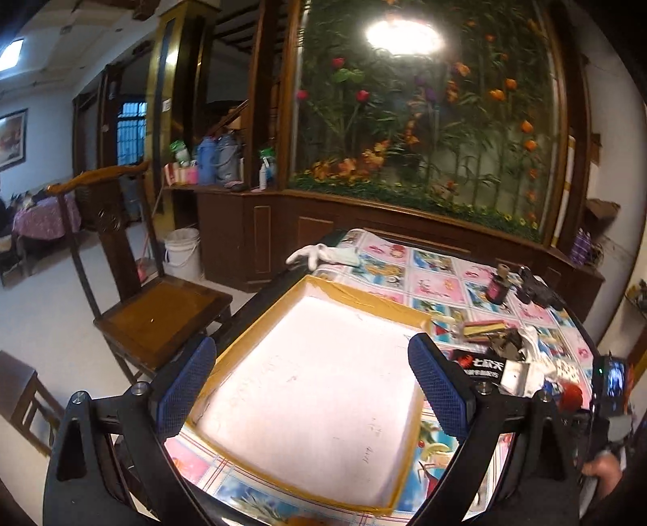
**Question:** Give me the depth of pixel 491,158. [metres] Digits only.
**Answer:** 1.067

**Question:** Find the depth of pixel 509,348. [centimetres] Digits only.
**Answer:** 26.8

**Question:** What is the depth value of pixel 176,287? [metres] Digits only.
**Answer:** 0.898

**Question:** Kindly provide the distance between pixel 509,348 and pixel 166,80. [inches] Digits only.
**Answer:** 96.8

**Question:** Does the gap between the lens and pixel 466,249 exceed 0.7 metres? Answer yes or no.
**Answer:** yes

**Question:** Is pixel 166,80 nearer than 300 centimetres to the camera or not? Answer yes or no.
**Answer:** yes

